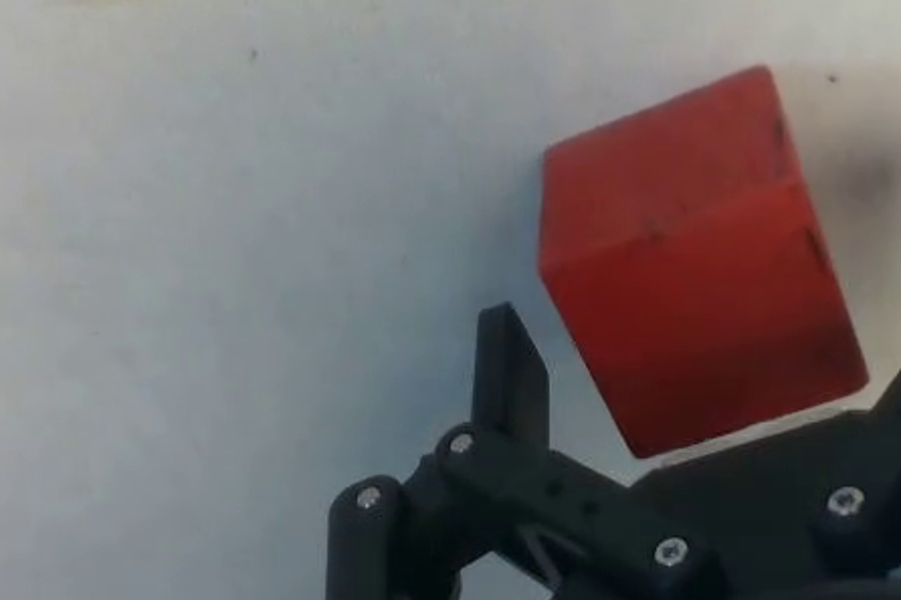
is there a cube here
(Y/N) Y.
